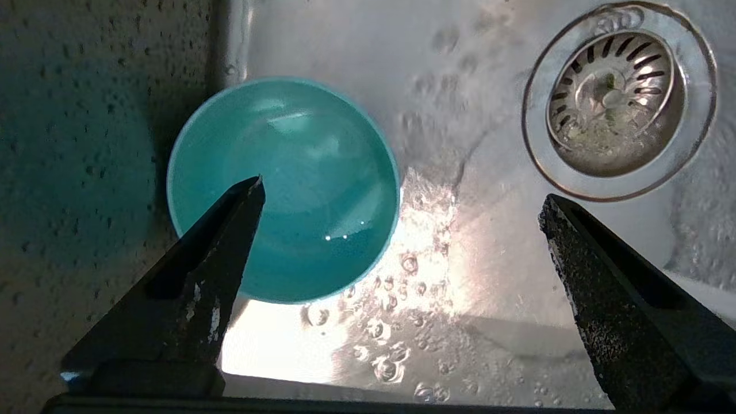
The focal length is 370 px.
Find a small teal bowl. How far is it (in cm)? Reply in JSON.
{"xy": [277, 128], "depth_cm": 21.9}
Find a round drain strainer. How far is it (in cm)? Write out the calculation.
Location: (612, 89)
Endpoints: (602, 176), (617, 32)
Size in pixels = √((617 - 602)² + (176 - 32)²) = 145 px
True size ≈ 8.6 cm
Depth = focal length × true size / size in pixels = 370 × 8.6 / 145 = 21.9 cm
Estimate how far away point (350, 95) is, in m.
0.23
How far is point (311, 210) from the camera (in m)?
0.23
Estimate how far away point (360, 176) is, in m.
0.23
